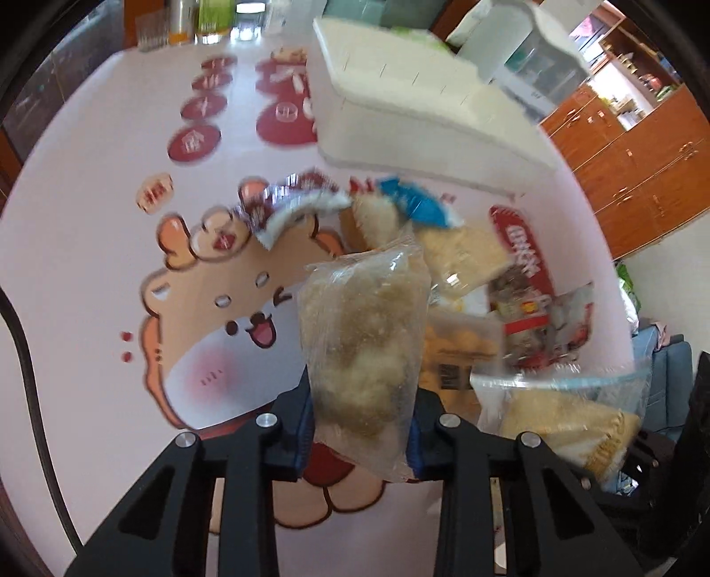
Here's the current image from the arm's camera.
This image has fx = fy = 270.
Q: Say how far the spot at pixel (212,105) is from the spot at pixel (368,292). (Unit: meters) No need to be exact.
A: About 0.29 m.
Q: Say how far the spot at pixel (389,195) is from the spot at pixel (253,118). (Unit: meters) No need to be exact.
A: About 0.17 m.
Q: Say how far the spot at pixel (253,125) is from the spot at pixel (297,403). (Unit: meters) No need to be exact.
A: About 0.26 m.
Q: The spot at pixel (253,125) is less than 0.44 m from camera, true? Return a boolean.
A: True
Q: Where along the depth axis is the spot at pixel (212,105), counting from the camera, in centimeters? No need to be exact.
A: About 21 cm.
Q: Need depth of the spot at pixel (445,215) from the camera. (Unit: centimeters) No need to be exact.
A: About 19 cm.
